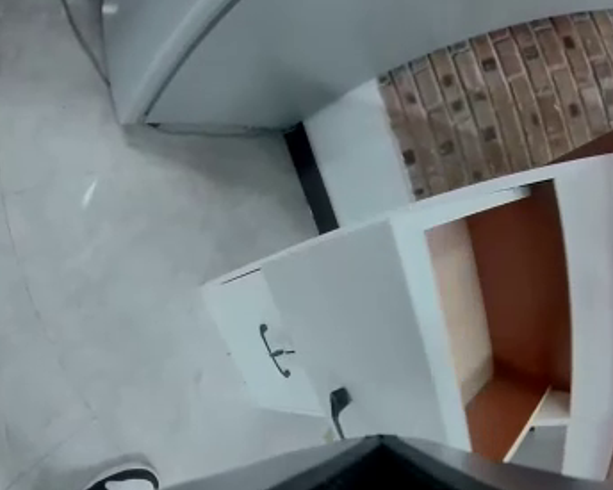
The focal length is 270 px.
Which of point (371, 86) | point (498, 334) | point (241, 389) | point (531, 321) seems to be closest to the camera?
point (531, 321)

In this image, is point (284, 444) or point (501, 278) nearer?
point (501, 278)

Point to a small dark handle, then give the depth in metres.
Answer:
(277, 355), 0.454 metres

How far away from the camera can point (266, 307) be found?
468mm

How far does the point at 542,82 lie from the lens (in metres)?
0.50

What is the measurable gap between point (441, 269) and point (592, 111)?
68.5 cm

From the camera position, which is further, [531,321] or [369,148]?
[369,148]

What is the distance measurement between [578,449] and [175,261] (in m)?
0.79

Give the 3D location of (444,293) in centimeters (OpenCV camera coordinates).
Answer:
(16.3, 5.3, 28.9)

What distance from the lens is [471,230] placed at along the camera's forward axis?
318 mm

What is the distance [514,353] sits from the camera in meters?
0.28

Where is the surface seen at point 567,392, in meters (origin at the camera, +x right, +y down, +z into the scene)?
(0.337, 0.181, 0.208)

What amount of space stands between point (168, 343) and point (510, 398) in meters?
0.61

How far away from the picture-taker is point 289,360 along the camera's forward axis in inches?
18.58

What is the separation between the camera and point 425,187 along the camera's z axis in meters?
0.76

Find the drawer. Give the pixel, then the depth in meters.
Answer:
(519, 318), 0.274 meters

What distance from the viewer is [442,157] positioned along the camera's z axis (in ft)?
2.34

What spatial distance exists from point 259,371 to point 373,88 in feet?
2.75

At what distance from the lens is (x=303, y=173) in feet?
3.12
